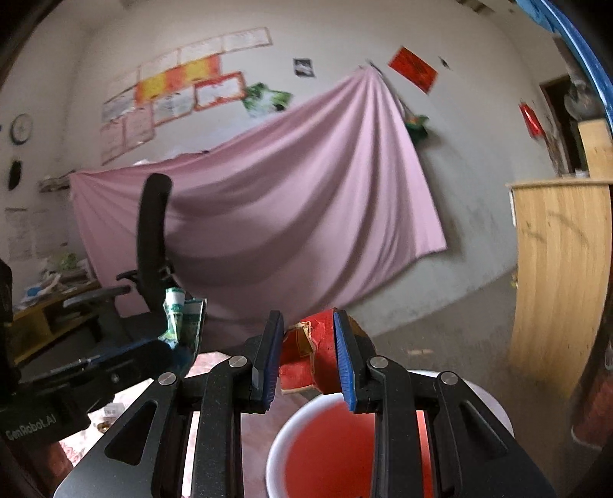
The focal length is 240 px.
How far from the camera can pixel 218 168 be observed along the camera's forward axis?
975mm

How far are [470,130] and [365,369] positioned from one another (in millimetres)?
1860

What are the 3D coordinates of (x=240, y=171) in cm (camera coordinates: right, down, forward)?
(-28.5, -38.1, 98.8)

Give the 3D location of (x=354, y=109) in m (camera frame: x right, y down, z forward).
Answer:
(0.266, -0.773, 1.053)

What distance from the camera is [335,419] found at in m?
0.268

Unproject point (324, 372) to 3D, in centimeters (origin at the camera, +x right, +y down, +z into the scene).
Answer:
(1.0, 5.5, 10.0)

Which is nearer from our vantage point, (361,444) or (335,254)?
(361,444)

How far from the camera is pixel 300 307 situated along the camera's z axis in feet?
3.593

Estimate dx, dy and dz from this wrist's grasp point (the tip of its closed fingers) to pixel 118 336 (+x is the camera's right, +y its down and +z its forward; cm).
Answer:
(-50.7, 18.4, 33.9)

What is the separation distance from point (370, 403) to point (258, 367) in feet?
0.132

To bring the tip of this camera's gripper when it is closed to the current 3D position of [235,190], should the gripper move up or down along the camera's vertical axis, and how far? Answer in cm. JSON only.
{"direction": "up", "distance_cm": 32.8}

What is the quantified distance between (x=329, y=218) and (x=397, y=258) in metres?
0.419

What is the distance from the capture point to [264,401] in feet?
0.212

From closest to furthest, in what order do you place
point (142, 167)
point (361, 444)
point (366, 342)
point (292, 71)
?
1. point (366, 342)
2. point (361, 444)
3. point (142, 167)
4. point (292, 71)

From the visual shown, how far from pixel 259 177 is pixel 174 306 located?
980 millimetres

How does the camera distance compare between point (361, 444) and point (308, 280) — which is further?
point (308, 280)

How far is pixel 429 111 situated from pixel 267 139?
1.051 meters

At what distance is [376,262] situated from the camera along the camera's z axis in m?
1.125

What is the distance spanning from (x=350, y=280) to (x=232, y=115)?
1.029 metres

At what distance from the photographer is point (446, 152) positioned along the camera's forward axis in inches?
46.31

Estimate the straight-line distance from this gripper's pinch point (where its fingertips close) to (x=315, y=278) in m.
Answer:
0.968

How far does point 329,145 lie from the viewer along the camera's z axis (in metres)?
1.055

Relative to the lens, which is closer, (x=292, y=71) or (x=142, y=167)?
(x=142, y=167)

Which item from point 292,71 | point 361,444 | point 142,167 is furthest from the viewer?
point 292,71

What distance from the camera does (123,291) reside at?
489 mm

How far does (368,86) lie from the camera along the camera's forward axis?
1.038 m

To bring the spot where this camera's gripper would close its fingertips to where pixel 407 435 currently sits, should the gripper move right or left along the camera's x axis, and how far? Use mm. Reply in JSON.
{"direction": "right", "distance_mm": 26}
